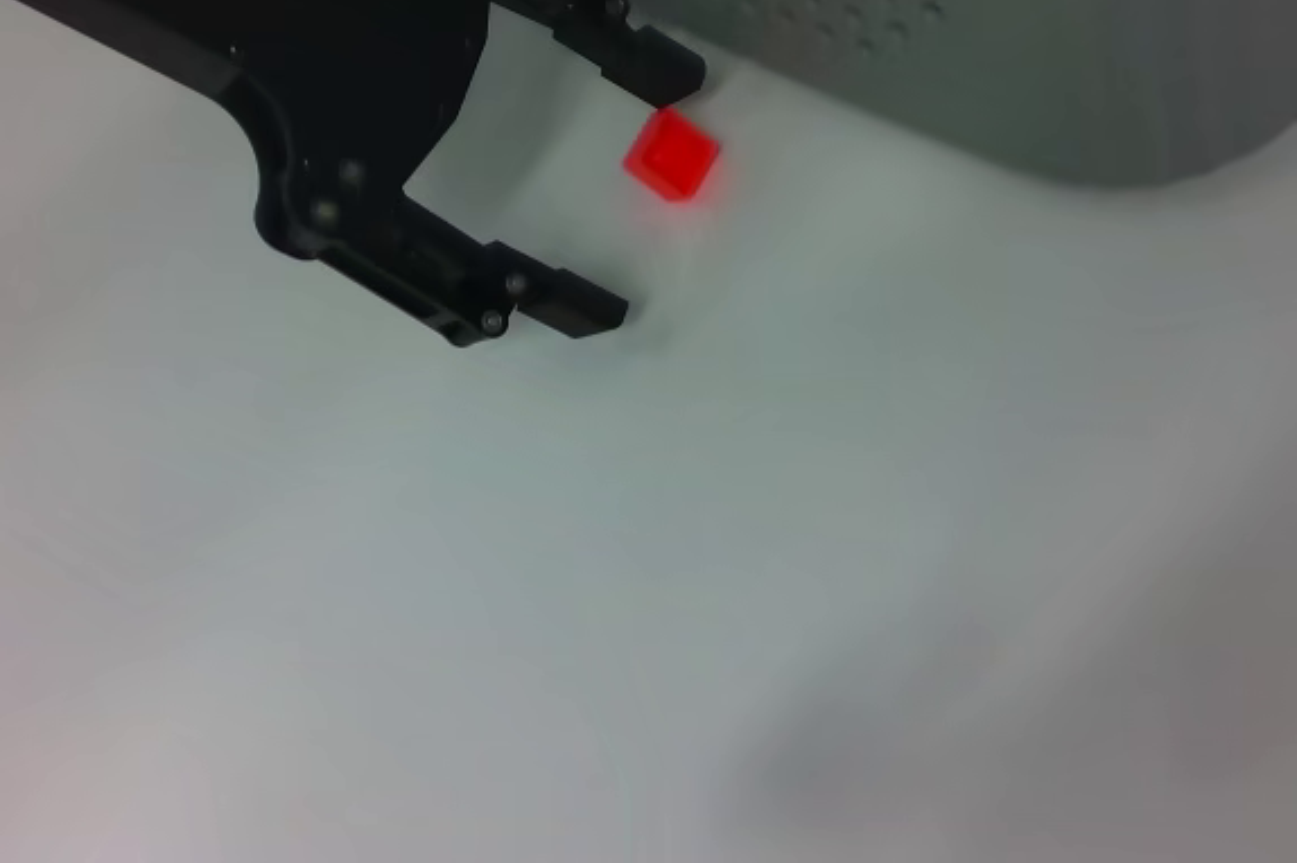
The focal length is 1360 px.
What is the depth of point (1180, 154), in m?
0.253
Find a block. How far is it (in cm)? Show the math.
Location: (667, 154)
Endpoints: (640, 132), (705, 181)
Apparent span = √((705 − 640)² + (181 − 132)²) = 81 px
Real span ≈ 1.9 cm
Distance from the camera = focal length × real span / apparent span = 1360 × 1.9 / 81 = 31.9 cm
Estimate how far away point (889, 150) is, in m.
0.303
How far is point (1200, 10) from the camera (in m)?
0.221
